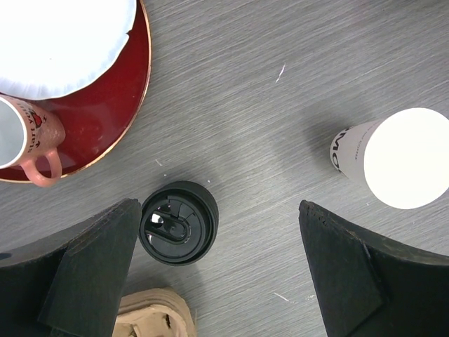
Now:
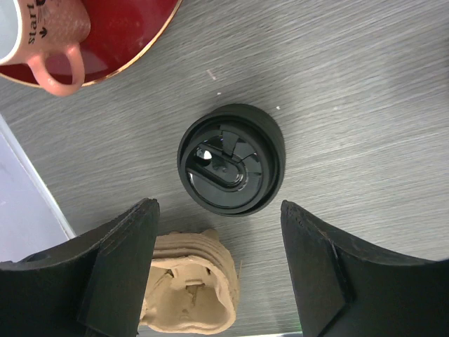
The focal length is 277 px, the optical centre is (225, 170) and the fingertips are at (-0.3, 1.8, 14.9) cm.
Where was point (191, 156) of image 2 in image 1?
[148, 221]
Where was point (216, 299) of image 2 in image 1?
out of view
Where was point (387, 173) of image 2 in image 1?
[292, 218]
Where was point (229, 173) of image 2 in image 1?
[177, 230]
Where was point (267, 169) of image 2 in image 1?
[204, 223]
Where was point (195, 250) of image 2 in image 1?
[155, 300]
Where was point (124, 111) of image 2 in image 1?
[90, 195]
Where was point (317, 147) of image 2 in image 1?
[240, 206]
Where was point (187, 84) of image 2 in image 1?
[141, 170]
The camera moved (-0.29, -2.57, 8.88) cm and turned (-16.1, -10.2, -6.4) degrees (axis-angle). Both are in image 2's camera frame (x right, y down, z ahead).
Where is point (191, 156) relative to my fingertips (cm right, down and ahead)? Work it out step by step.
Match in image 1: (148, 221)
Lens distortion: small
Corrected for the turn = (148, 221) rotated by (16.1, 10.2, 6.4) degrees = (199, 136)
Parallax in y = 136 − 156 = -20 px
Pixels from centre = 136 − 170 = -34 px
Depth = (focal length × move down − pixels from centre × move ahead) / parallax = (277 × (-2.57) − (-34) × 8.88) / (-20) = (-711.89 − (-301.92)) / (-20) = -409.97 / (-20) = 20.5 cm
Right of the camera = (x − centre x) × depth / focal length = (191 − 225) × 20.5 / 277 = -2.5 cm
Down from the camera = (y − centre y) × depth / focal length = (156 − 170) × 20.5 / 277 = -1.0 cm
From the fingertips = (right, down, depth) − fingertips = (-2.5, -1.0, 20.5) − (-0.3, 1.8, 14.9) = (-2.2, -2.8, 5.6) cm
Between the fingers? no
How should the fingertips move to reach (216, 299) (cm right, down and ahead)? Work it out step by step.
Match in image 1: out of view, so can't triangulate
Depth ≈ 29.6 cm
Right of the camera ≈ -0.9 cm
Down from the camera ≈ 14.0 cm
From the fingertips = (right, down, depth) − fingertips = (-0.9, 14.0, 29.6) − (-0.3, 1.8, 14.9) = (-0.6, 12.2, 14.7) cm
Between the fingers? no
